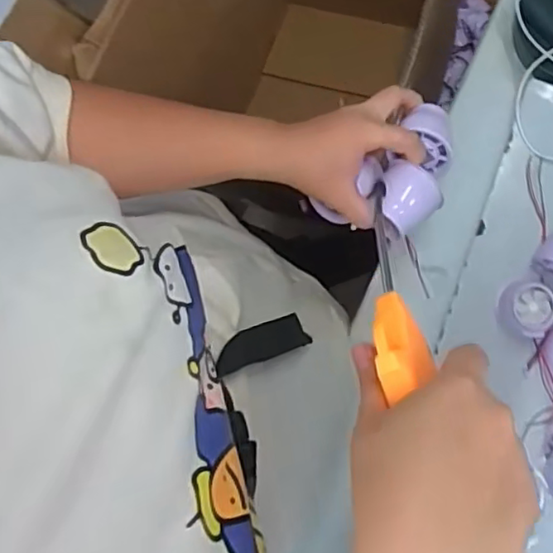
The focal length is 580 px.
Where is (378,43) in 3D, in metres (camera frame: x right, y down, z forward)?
(0.217, -0.508, 1.187)

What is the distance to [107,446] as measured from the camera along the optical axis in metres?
0.281

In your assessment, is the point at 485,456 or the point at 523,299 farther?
the point at 523,299

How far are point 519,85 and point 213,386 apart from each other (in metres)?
0.440

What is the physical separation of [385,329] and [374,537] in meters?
0.090

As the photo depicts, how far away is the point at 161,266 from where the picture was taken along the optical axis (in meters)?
0.333

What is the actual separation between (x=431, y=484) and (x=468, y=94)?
0.487 meters

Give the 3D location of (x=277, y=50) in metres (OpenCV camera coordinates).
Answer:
(0.000, -0.503, 1.253)

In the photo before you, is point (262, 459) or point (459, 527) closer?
point (459, 527)

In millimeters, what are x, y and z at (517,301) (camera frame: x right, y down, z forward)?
(222, 24, 519)

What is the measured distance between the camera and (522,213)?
1.869 ft

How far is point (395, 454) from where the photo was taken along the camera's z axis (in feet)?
0.897

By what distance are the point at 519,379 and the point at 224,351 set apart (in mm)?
291

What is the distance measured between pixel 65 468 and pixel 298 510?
0.673 ft

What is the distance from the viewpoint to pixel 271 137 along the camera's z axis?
18.02 inches

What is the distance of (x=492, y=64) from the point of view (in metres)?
0.613

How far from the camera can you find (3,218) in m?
0.291

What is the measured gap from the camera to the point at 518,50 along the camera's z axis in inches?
23.42

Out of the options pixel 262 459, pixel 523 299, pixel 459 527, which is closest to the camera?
pixel 459 527

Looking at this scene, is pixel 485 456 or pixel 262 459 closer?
pixel 485 456

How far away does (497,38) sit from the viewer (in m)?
0.609

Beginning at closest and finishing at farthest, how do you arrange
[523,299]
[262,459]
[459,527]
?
[459,527], [262,459], [523,299]

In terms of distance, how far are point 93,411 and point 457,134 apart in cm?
47.4
